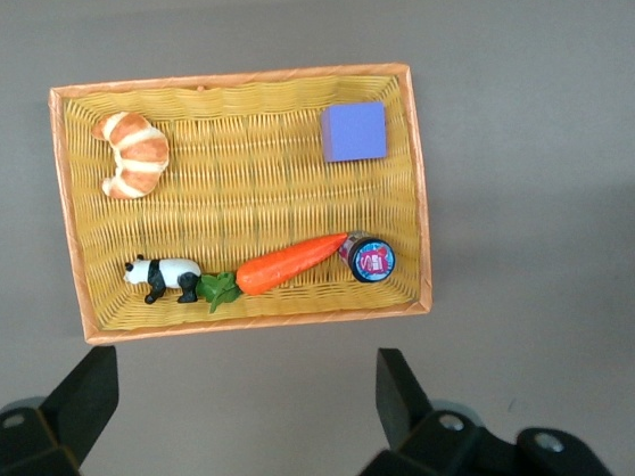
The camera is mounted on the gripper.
Prompt: The tray at (x=249, y=188) — real length?
Response: 15.5 inches

Prompt: In this image, is the tray at (x=249, y=188) narrower than 8.1 inches?
Response: no

Prompt: Depth of the jar at (x=365, y=253) from the viewer?
Response: 18.4 inches

